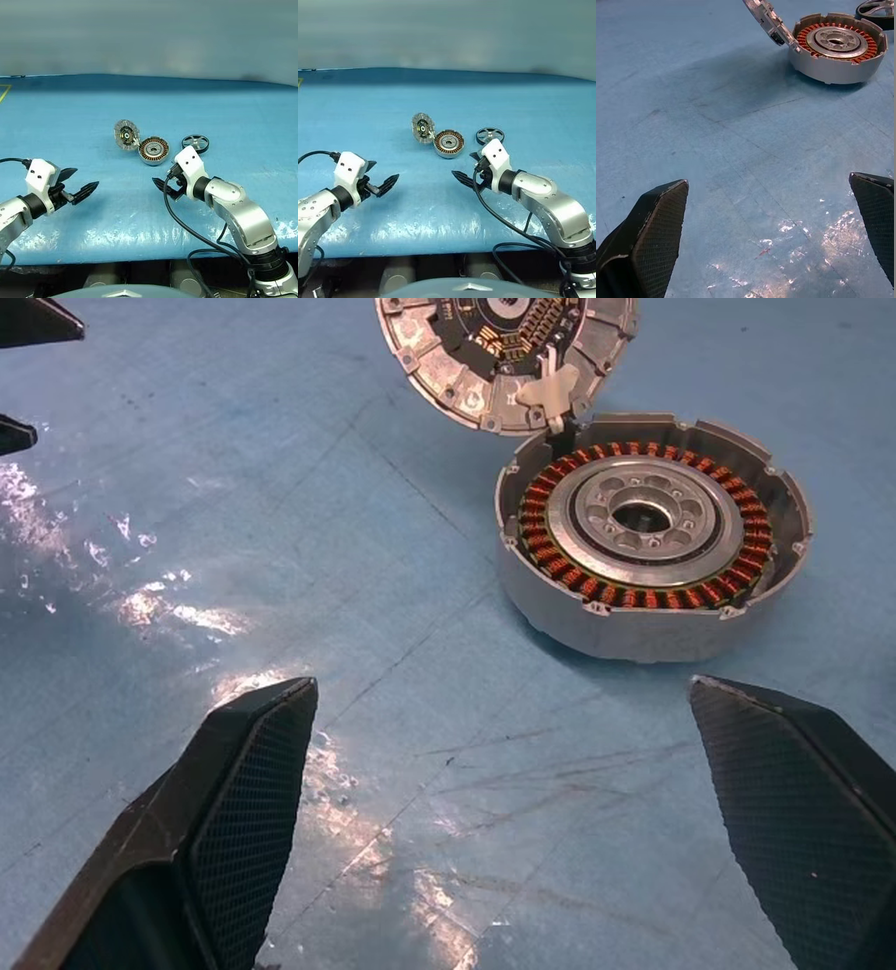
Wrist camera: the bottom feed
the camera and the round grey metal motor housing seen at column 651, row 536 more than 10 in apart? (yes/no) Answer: no
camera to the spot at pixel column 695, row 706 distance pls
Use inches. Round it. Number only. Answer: 4
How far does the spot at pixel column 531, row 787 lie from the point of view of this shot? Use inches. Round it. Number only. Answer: 6
